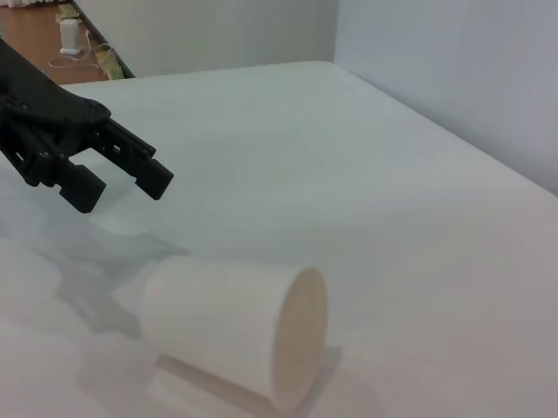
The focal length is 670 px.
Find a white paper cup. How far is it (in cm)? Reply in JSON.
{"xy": [245, 324], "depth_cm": 30.8}
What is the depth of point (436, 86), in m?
0.65
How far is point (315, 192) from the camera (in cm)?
51.7
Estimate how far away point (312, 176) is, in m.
0.54
